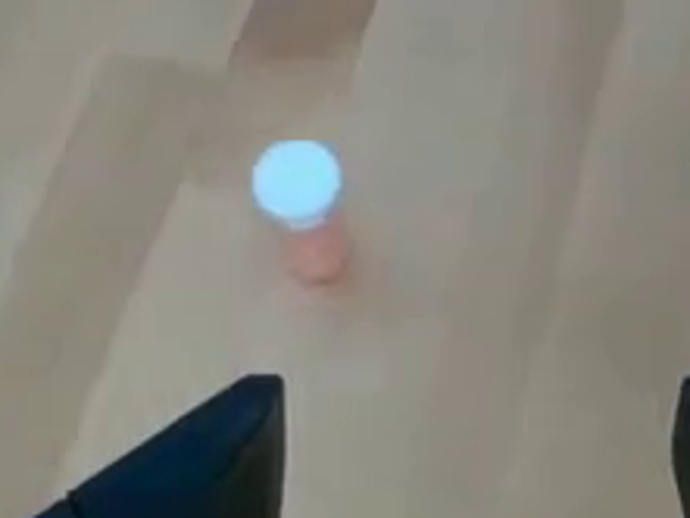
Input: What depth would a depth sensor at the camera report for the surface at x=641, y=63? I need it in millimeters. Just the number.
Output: 378
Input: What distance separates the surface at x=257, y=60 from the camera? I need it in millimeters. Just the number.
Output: 395
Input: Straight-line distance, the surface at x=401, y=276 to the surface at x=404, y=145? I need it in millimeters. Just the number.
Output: 52
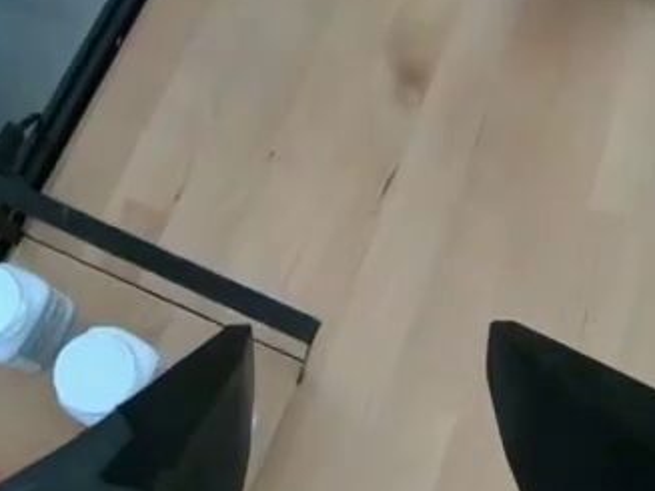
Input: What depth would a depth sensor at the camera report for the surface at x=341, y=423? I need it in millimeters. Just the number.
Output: 434
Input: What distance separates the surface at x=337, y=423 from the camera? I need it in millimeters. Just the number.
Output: 434
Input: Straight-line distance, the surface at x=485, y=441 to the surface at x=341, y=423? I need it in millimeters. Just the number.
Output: 97
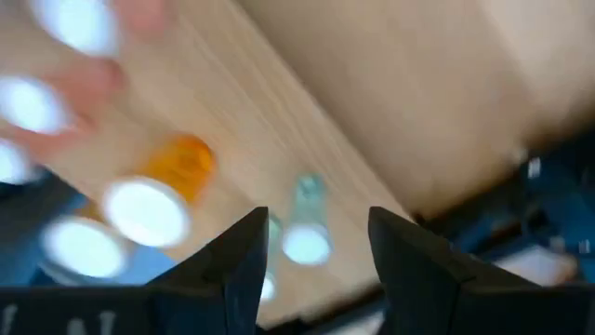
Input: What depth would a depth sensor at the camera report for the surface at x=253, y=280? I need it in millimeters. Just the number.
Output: 78
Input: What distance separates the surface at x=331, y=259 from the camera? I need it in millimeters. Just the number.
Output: 273
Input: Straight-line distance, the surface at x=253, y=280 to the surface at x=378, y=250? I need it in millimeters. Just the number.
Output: 44
